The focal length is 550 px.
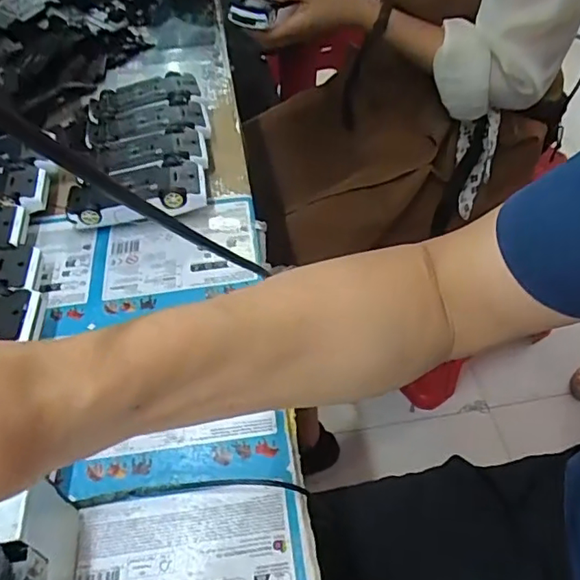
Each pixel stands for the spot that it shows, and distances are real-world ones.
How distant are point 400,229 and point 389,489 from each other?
41.7 centimetres

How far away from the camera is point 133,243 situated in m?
0.510

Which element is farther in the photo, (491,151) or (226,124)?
(491,151)

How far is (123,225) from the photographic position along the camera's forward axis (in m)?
0.518

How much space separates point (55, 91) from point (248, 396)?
557 mm

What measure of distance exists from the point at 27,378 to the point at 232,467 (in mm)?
232

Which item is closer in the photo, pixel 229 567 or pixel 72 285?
pixel 229 567

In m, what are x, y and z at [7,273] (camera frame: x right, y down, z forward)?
(-0.230, -0.014, 0.446)

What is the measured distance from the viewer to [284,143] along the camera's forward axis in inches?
35.97

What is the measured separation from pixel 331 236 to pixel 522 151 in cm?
29.9

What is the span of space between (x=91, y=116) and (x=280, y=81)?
957mm

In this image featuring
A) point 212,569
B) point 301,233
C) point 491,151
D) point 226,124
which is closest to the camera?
point 212,569

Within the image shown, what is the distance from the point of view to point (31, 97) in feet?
2.148

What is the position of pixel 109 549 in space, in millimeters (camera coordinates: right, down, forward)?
(-112, 161, 340)

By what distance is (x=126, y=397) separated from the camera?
0.190 m

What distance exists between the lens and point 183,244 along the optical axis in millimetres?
505

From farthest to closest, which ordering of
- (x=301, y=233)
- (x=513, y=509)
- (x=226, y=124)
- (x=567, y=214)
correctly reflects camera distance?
(x=301, y=233), (x=226, y=124), (x=513, y=509), (x=567, y=214)

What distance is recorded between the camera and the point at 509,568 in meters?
0.447

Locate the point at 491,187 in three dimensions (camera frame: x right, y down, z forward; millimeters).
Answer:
(298, -151, 810)

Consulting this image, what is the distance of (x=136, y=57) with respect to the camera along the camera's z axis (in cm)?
76.9

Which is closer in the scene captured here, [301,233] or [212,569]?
[212,569]

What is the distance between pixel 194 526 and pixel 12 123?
51.2 cm

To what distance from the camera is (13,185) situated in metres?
0.520
